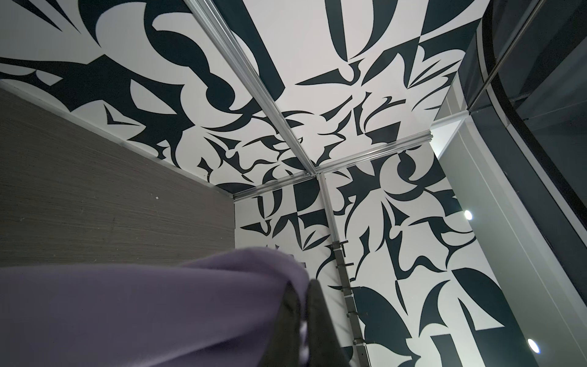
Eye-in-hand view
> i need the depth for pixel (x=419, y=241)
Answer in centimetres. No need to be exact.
The depth is 77 cm.
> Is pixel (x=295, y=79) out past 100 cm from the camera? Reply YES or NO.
NO
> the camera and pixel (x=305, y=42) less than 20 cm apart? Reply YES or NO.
NO
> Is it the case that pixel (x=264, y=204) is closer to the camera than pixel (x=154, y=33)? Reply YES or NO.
NO
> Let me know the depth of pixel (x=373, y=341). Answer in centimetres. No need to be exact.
The camera is 71 cm from pixel (x=373, y=341).
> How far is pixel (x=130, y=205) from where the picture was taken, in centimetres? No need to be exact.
That's 53 cm.
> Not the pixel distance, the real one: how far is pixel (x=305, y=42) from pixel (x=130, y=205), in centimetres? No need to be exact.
They're about 57 cm apart.
